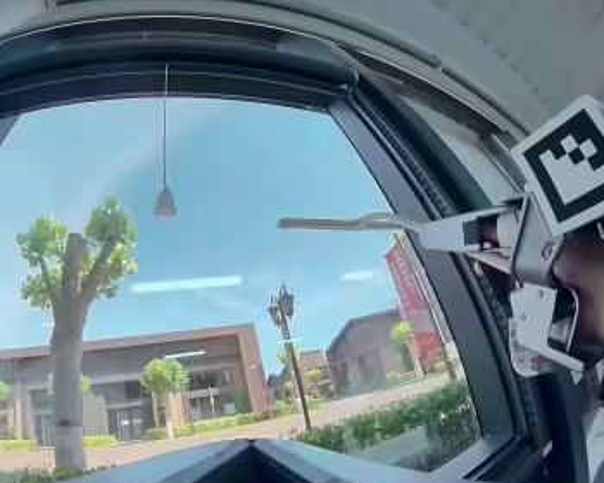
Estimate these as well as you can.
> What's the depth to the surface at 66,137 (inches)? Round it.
About 15 inches
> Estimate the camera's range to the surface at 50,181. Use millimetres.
About 321 millimetres
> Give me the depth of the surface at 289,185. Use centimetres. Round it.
About 47 centimetres
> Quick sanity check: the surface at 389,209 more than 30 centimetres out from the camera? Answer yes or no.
Yes
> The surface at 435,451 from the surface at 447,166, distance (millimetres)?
About 443 millimetres
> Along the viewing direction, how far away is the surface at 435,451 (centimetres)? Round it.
About 27 centimetres
